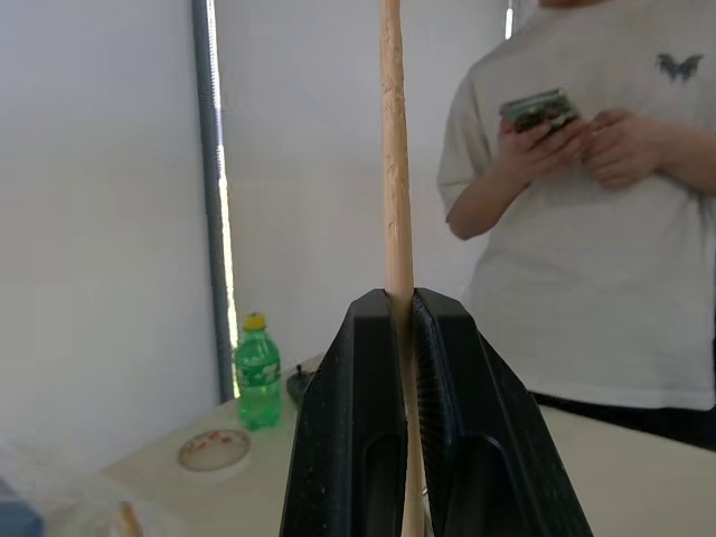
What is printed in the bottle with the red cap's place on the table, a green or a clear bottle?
It's green, but its cap is yellow.
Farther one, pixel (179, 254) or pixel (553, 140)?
Pixel (179, 254)
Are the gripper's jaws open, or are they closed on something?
The jaws are closed on a thin stick.
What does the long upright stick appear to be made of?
It seems to be made of wood.
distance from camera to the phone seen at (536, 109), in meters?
0.536 m
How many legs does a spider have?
Eight legs.
